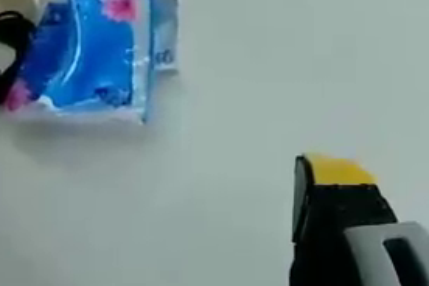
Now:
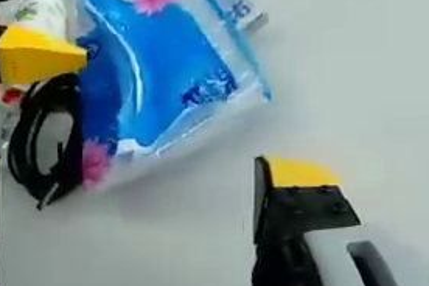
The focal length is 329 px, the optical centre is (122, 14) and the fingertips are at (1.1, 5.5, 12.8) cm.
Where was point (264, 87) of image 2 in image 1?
[145, 114]
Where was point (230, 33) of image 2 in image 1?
[148, 69]
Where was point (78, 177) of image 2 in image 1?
out of view
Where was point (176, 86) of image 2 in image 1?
[95, 80]
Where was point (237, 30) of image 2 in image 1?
[153, 69]
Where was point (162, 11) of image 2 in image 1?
[118, 23]
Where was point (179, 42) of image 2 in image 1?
[115, 52]
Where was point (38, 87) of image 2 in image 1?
[1, 18]
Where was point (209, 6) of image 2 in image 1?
[147, 42]
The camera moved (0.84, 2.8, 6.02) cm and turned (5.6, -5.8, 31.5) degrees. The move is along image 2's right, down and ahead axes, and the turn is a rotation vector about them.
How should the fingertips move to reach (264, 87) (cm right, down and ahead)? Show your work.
In image 1: (145, 114)
Lens distortion: large, but it has little effect on this depth
With the camera's turn undone = (145, 114) rotated by (-5.6, 5.8, -31.5) degrees = (239, 113)
Shift in y = 113 − 87 = 26 px
Pixels from centre = 113 − 14 = 99 px
Depth = (focal length × move down − pixels from centre × move ahead) / shift = (329 × 2.8 − 99 × 6.02) / 26 = (921.2 − 595.98) / 26 = 325.22 / 26 = 12.5 cm
Right of the camera ≈ 5.9 cm
Down from the camera ≈ 3.0 cm
Offset = (right, down, depth) − fingertips = (5.9, 3.0, 12.5) − (1.1, 5.5, 12.8) = (4.8, -2.5, -0.3) cm
Would closing now pinch that exact spot? no
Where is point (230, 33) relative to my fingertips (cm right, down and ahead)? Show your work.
In image 1: (148, 69)
Lens distortion: small
With the camera's turn undone = (148, 69) rotated by (-5.6, 5.8, -31.5) degrees = (216, 71)
Shift in y = 71 − 33 = 38 px
Pixels from centre = 71 − 14 = 57 px
Depth = (focal length × move down − pixels from centre × move ahead) / shift = (329 × 2.8 − 57 × 6.02) / 38 = (921.2 − 343.14) / 38 = 578.06 / 38 = 15.2 cm
Right of the camera ≈ 5.2 cm
Down from the camera ≈ 0.9 cm
Offset = (right, down, depth) − fingertips = (5.2, 0.9, 15.2) − (1.1, 5.5, 12.8) = (4.1, -4.6, 2.4) cm
Would closing now pinch that exact spot? no
